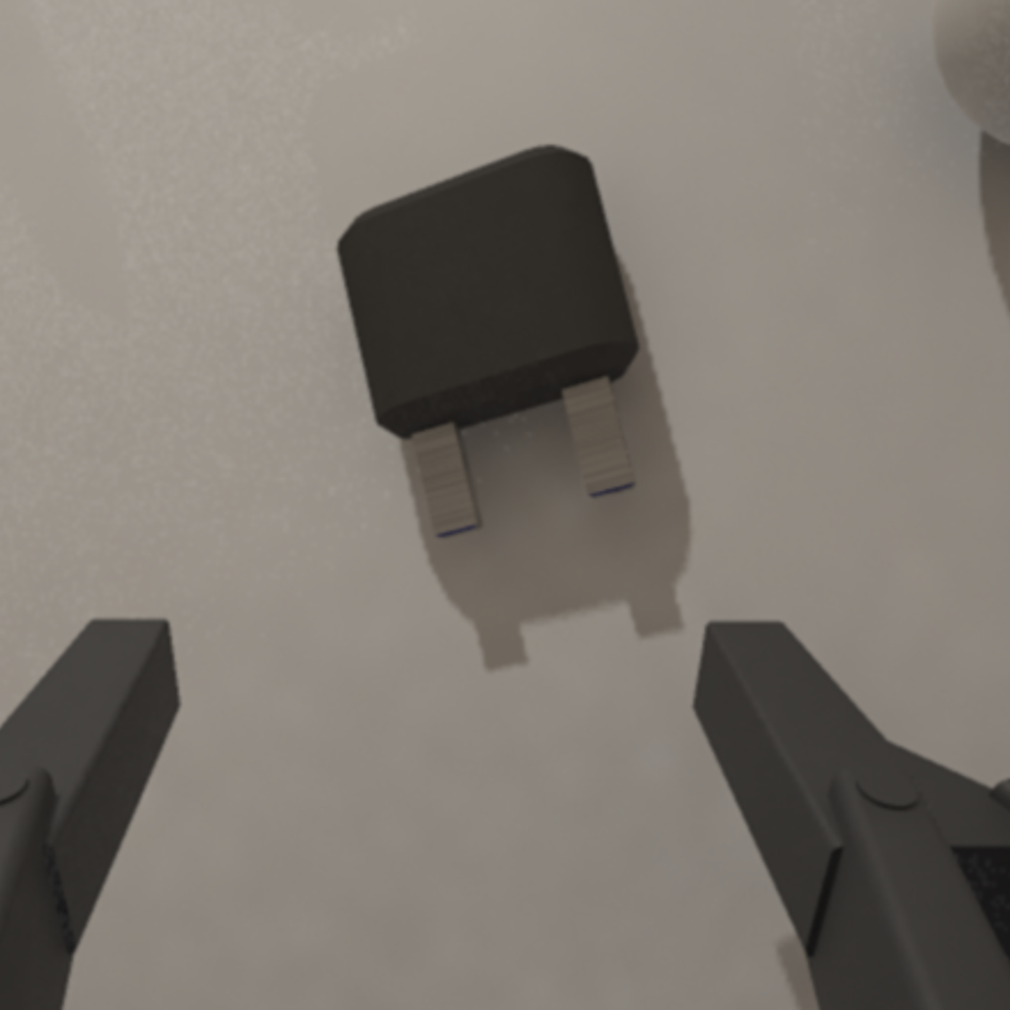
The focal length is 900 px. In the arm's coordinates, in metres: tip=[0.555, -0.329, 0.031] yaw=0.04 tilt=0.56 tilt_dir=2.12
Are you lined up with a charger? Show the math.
Charger: at (492, 317)
Where the gripper would land: (489, 649)
Gap right in the image ≈ 0.005 m
Gap up in the image ≈ 0.045 m
Image right, in the arm's axes = (cos(yaw), sin(yaw)) = (cos(0.04), sin(0.04)) = (0.999, 0.040)
Image up, in the arm's axes = (-sin(yaw), cos(yaw)) = (-0.040, 0.999)
Move = gap right × image right + gap up × image up = 0.005 × (0.999, 0.040) + 0.045 × (-0.040, 0.999) = (0.003, 0.045) m
Goal = tip + move = (0.555, -0.329) + (0.003, 0.045) = (0.558, -0.284) m
Distance to move = √(0.003² + 0.045²) = 0.045 m
Lined up (within 0.02 m)? 0.045 ≥ 0.02, so no
